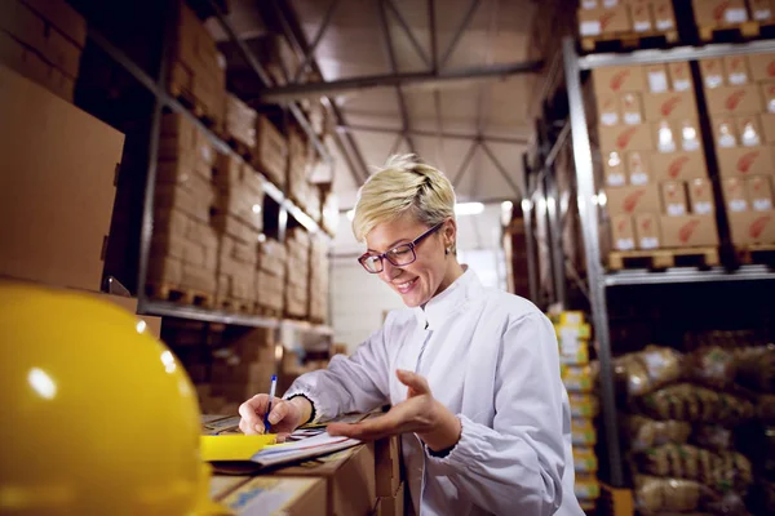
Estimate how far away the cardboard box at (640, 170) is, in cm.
349.4
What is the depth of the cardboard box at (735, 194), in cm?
338.3
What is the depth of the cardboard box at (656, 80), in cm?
365.0
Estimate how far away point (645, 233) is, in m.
3.40
